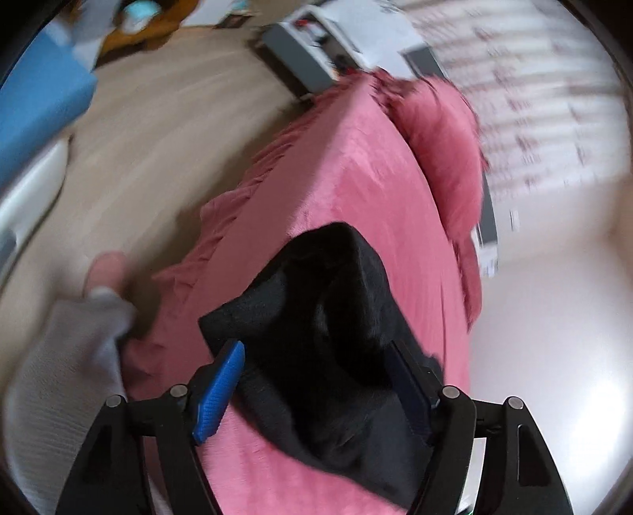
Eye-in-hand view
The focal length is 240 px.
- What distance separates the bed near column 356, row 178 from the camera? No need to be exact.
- ~0.35 metres.
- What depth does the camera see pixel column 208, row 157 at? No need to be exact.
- ~0.68 metres.
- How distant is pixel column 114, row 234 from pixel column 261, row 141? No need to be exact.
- ~0.70 metres.
